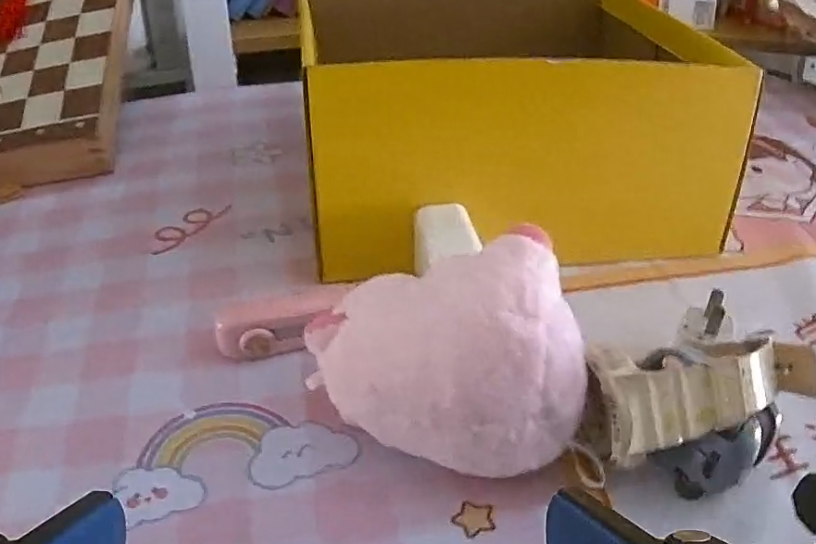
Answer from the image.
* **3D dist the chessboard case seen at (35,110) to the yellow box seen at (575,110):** 37.5cm
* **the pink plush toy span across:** 9.3cm
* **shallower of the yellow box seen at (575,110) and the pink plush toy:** the pink plush toy
